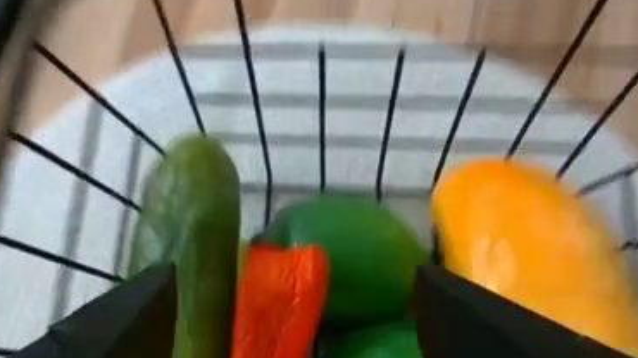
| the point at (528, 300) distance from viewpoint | 18 centimeters |
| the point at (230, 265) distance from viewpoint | 19 centimeters |
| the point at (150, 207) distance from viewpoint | 19 centimeters |
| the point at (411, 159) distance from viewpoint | 27 centimeters |
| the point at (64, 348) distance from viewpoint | 7 centimeters |
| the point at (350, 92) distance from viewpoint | 28 centimeters |
